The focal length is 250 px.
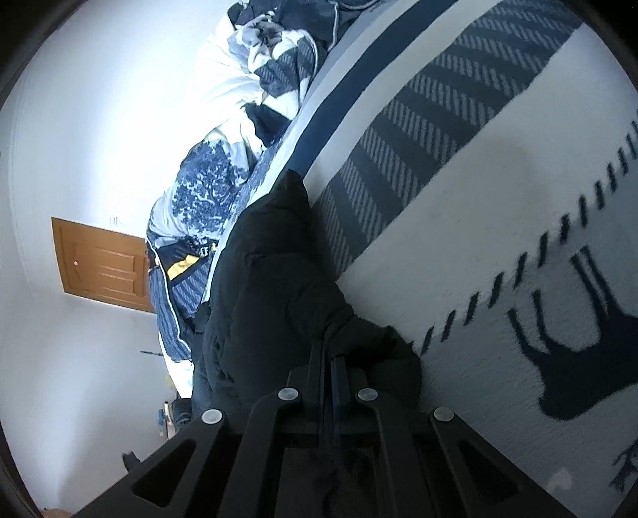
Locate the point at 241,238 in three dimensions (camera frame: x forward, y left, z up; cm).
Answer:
(18.5, 6.4, 3.4)

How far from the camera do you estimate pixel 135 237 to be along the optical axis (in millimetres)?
1617

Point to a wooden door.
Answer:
(103, 267)

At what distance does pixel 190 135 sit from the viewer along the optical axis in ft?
1.544

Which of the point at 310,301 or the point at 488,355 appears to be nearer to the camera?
the point at 488,355

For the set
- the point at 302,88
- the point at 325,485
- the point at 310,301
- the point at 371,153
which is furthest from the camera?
the point at 302,88

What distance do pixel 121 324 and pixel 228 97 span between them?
2.583 meters

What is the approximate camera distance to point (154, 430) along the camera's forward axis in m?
1.438

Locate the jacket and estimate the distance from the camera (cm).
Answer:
[271,287], 15.1 cm

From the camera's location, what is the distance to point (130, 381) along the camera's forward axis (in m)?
1.597

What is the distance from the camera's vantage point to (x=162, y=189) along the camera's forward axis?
145.5cm

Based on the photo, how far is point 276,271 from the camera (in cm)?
15.6

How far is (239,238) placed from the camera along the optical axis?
18.7cm

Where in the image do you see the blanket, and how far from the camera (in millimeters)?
(499, 199), 85 millimeters

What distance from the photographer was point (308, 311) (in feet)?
0.452

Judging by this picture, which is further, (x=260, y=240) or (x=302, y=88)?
(x=302, y=88)

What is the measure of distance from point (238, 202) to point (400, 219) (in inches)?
21.67

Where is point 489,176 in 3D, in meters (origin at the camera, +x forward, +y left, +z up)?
(0.090, -0.080, 0.050)

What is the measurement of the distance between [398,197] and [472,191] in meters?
0.050
